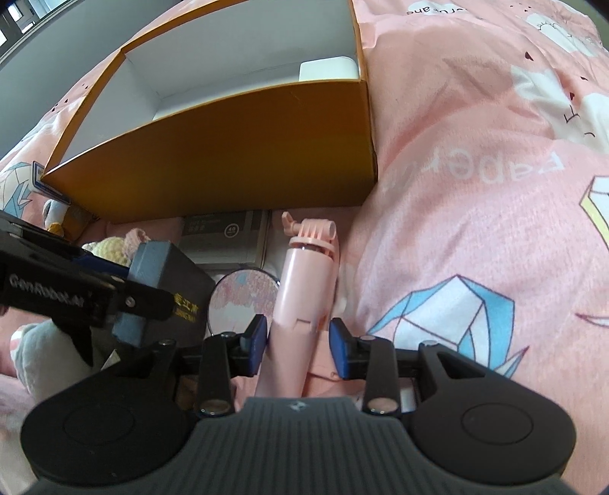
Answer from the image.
The distance between the lens and the point at (484, 147) is 123 mm.
The distance between the lens and the point at (148, 166) is 177 mm.
The distance between the lens and the point at (292, 276) is 142 mm.
The distance between the lens and the point at (181, 179) is 193 mm.
The distance between the lens and the point at (111, 165) is 173 mm.
The distance between the lens and the point at (455, 228) is 117 mm.
The real-world distance between the point at (111, 165) and the point at (455, 228) is approximately 226 mm.
The point at (385, 98) appears at a camera distance of 206 mm.
